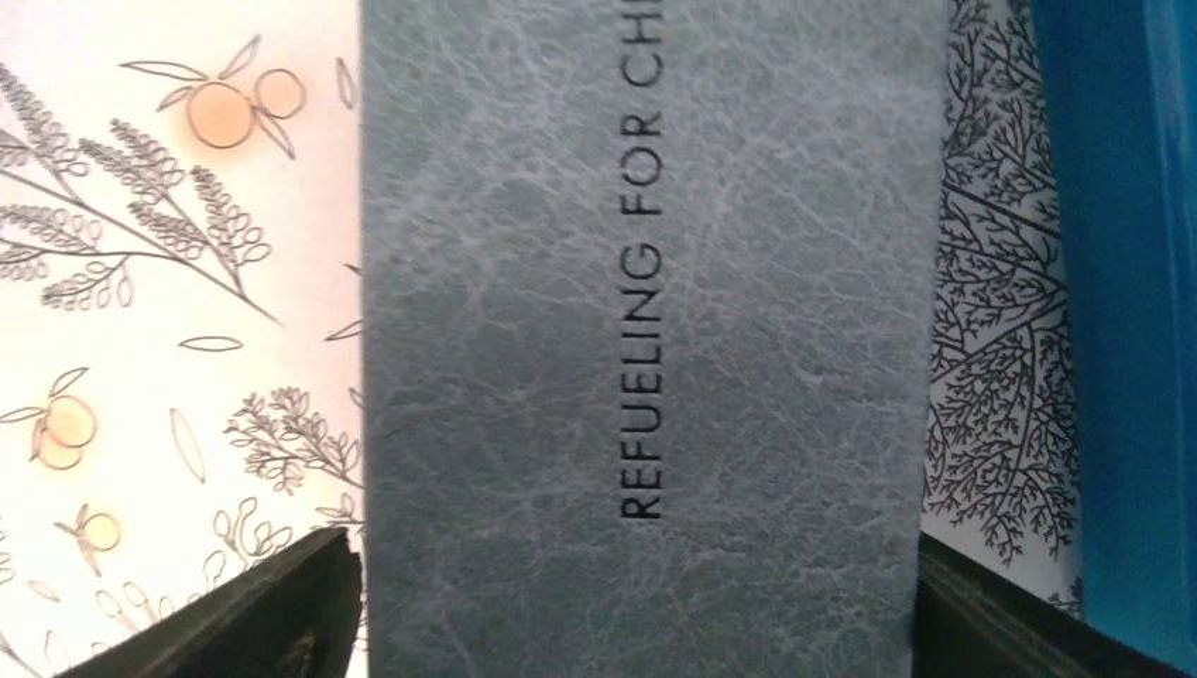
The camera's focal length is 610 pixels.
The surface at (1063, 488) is 0cm above the table.
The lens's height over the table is 10cm.
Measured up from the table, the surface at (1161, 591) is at 2cm.
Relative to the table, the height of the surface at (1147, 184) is 2cm.
